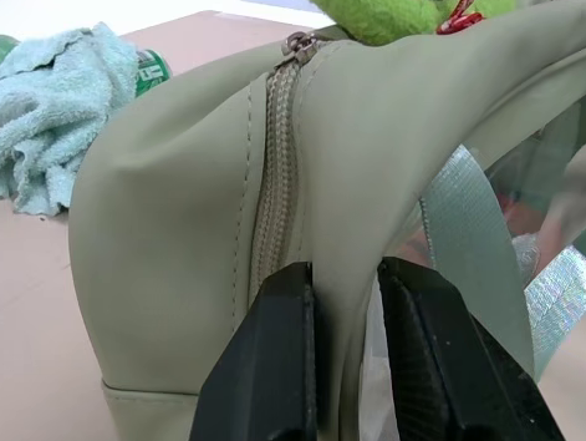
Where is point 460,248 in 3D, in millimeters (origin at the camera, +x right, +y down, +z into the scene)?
(38, 6, 109)

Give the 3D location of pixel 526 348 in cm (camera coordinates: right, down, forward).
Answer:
(6.4, 3.5, 13.1)

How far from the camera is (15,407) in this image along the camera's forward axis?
215mm

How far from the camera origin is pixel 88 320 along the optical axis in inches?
4.84

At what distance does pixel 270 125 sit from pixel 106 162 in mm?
38

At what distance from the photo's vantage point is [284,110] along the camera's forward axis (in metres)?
0.104

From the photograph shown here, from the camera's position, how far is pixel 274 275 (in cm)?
8.8

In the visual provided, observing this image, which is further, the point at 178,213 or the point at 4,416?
the point at 4,416

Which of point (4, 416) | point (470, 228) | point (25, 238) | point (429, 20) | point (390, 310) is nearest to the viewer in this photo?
point (390, 310)

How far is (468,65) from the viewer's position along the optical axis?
102 mm

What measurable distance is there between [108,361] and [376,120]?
0.092m

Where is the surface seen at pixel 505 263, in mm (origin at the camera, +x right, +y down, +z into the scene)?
(51, 10, 117)

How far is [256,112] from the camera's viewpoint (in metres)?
0.105

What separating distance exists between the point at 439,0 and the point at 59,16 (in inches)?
25.33

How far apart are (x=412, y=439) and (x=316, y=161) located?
0.053m

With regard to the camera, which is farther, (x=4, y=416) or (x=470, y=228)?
(x=4, y=416)

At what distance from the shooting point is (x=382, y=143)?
9.1cm

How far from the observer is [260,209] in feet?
0.357

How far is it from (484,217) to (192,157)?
6.6 centimetres

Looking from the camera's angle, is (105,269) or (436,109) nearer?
(436,109)

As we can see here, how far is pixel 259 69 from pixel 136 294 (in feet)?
0.200

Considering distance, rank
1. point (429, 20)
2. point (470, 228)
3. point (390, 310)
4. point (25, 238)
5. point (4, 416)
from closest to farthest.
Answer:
1. point (390, 310)
2. point (470, 228)
3. point (429, 20)
4. point (4, 416)
5. point (25, 238)

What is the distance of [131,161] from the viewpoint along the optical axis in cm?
10.9
